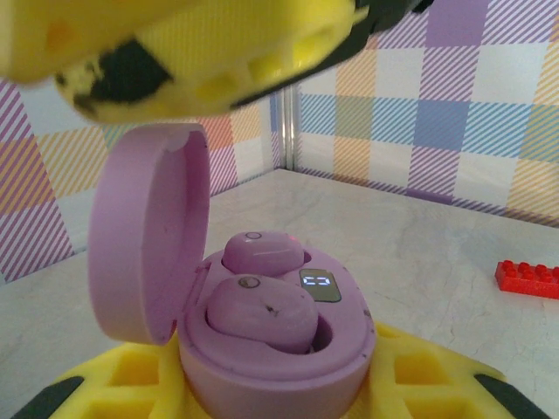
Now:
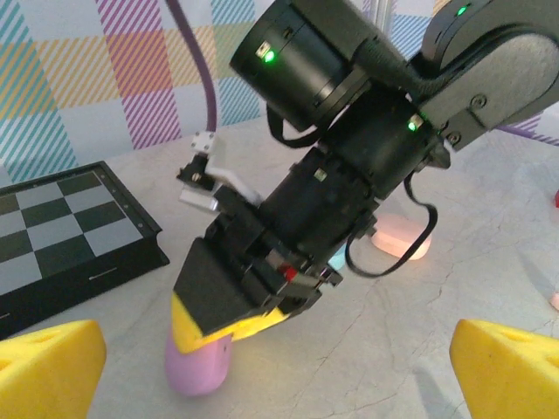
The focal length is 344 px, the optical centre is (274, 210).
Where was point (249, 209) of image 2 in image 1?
moved
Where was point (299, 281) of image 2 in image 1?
out of view
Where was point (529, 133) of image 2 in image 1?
[448, 197]
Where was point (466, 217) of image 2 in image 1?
[414, 324]
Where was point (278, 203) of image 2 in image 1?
moved
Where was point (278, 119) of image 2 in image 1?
moved
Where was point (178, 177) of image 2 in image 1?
moved
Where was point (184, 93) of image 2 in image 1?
[73, 202]
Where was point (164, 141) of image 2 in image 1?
[49, 265]
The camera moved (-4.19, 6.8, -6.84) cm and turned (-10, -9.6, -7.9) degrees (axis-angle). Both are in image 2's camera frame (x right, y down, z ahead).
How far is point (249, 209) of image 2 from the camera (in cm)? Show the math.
Match in image 1: it moved, so can't triangulate
Estimated depth ≈ 18.8 cm
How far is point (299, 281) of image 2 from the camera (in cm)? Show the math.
Match in image 1: out of view, so can't triangulate
Estimated depth ≈ 19.2 cm
